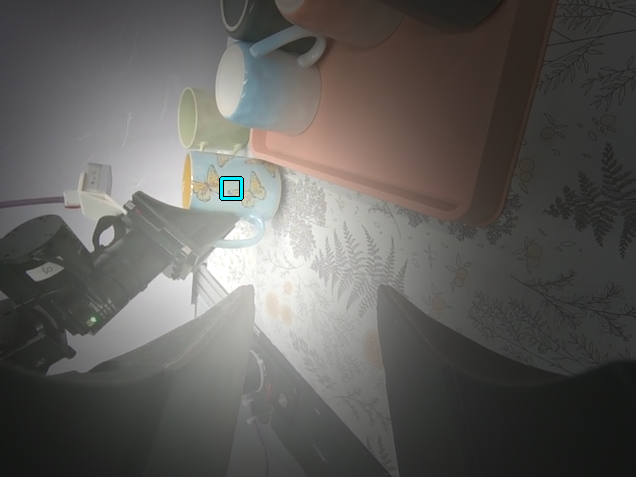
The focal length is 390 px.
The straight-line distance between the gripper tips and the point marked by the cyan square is 349 mm.
